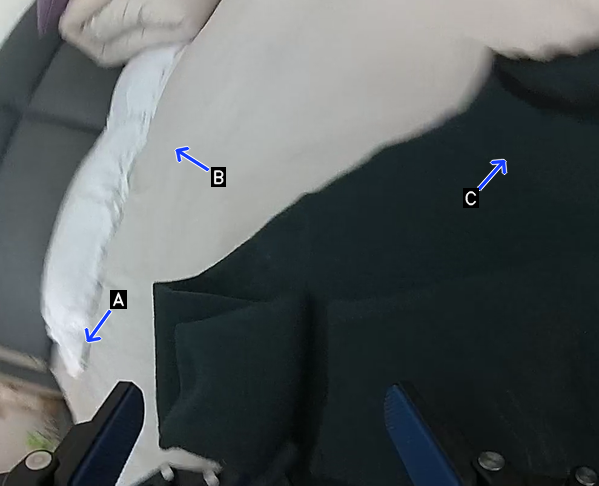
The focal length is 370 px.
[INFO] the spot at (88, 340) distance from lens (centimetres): 75.2
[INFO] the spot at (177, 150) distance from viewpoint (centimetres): 62.6
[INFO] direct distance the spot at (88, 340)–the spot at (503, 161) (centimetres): 88.0
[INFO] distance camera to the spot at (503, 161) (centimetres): 16.5
